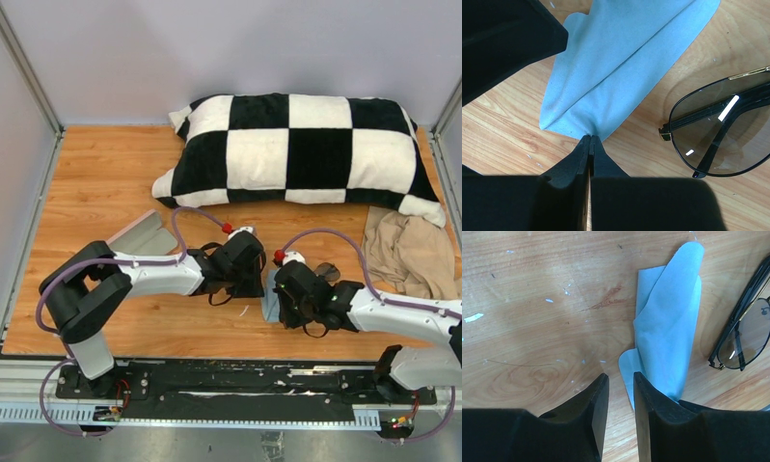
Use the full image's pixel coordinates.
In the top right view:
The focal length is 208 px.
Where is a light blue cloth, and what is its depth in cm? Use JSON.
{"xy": [623, 63], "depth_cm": 12.7}
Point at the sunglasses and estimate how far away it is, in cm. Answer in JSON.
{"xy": [734, 125], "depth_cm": 12.7}
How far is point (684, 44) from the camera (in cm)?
11.7
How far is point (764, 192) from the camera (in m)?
0.14
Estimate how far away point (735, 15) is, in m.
0.11
